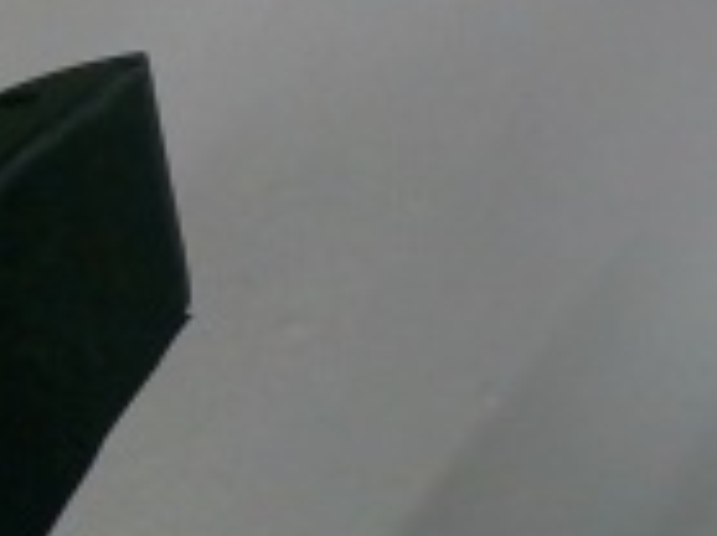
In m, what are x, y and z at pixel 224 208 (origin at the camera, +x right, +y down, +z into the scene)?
(-0.018, -0.009, 0.168)

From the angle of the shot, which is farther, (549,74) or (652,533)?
(549,74)

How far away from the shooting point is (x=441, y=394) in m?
0.145

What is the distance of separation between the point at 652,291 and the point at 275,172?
58mm

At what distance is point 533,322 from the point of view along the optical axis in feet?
0.480

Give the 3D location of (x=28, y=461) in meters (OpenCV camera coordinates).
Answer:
(-0.022, 0.013, 0.087)

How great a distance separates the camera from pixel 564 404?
0.460 ft

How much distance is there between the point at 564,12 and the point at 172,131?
6.1 centimetres

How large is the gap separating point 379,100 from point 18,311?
9.3 cm

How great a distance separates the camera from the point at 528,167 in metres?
0.157

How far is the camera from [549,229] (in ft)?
0.498

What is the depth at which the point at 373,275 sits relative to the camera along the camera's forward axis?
156 mm

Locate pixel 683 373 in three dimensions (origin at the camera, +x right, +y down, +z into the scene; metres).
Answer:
(0.040, 0.014, 0.138)

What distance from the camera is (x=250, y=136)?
0.565 ft

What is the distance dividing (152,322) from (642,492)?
0.208 ft

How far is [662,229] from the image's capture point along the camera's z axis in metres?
0.147

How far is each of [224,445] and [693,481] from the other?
0.059 metres

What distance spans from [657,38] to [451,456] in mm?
69

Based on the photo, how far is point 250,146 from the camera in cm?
17.1
